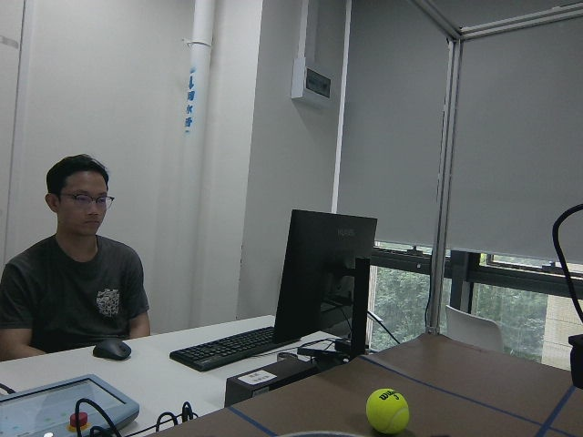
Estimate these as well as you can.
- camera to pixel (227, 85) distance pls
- The distance between the lens and pixel (227, 85) is 2.515 metres.
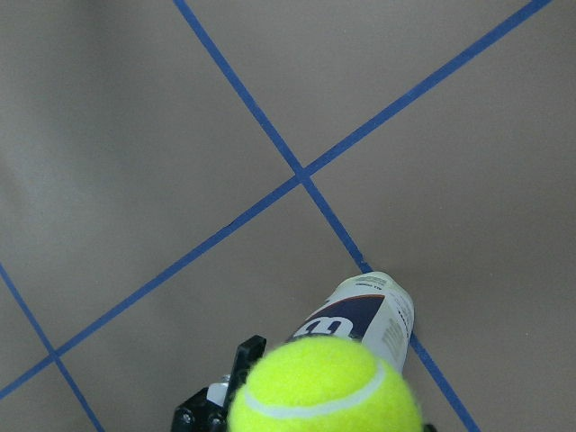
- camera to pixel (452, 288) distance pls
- The distance between the lens and pixel (452, 288) is 0.385 metres.
